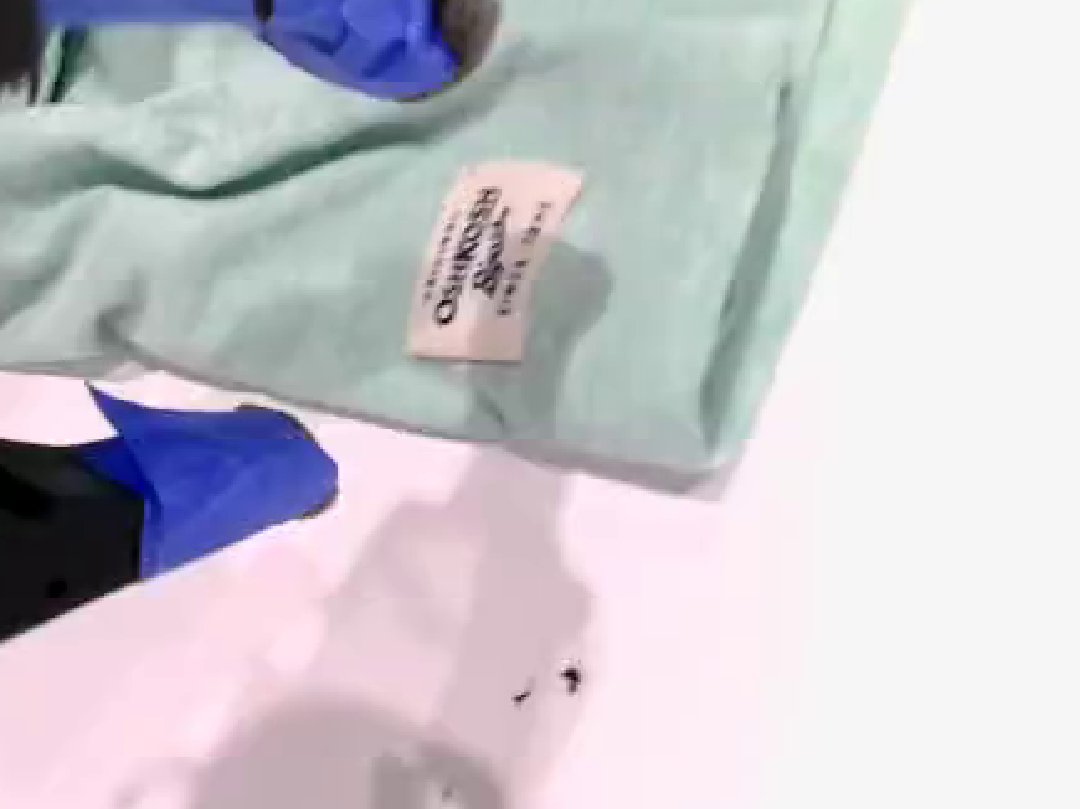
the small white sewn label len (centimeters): 2.9
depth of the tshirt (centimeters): 13.3
